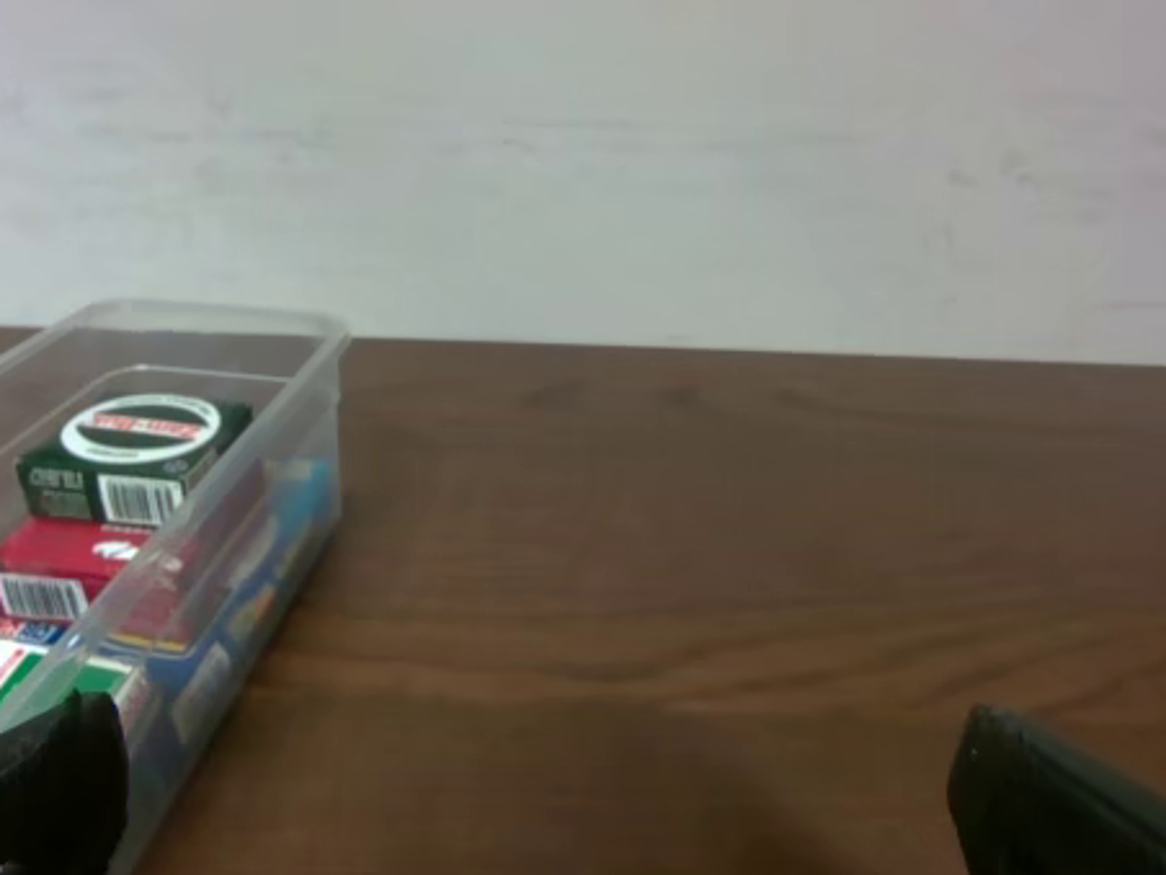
Checking: how far is the dark green Zam-Buk box from my camera right now? Answer in a sentence. The dark green Zam-Buk box appears at a camera distance of 28.7 cm.
What's the minimum gripper opening that fits around the dark green Zam-Buk box? Answer in a sentence. The true width of the dark green Zam-Buk box is 6.6 cm.
